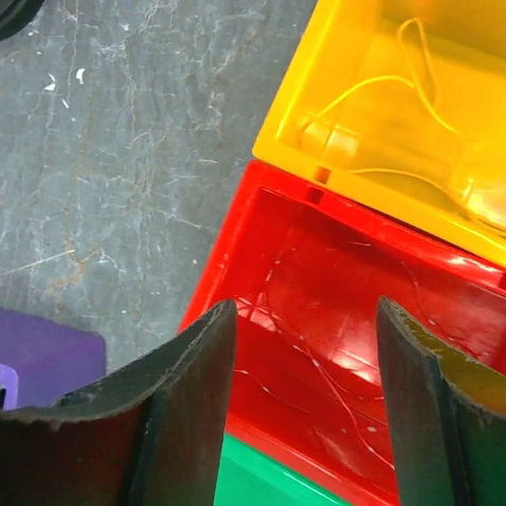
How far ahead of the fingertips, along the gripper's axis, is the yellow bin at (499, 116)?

140 millimeters

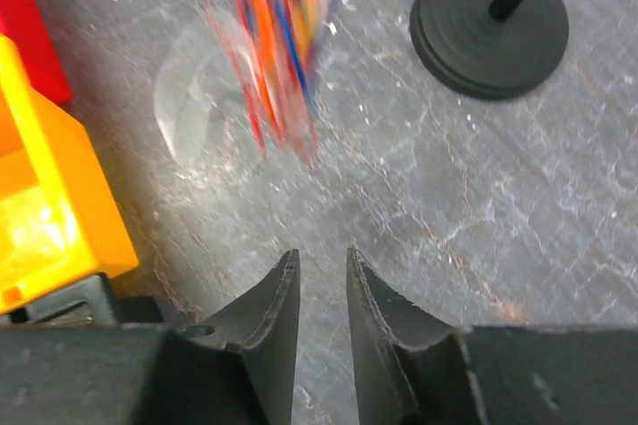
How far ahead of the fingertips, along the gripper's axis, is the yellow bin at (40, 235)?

57 millimeters

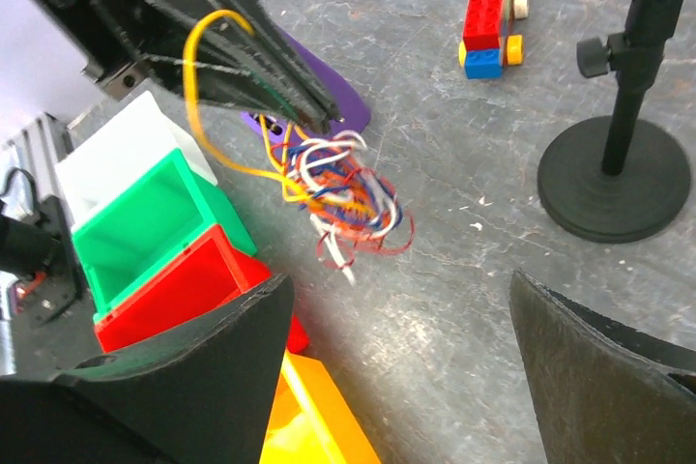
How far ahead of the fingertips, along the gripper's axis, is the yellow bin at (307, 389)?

16 millimeters

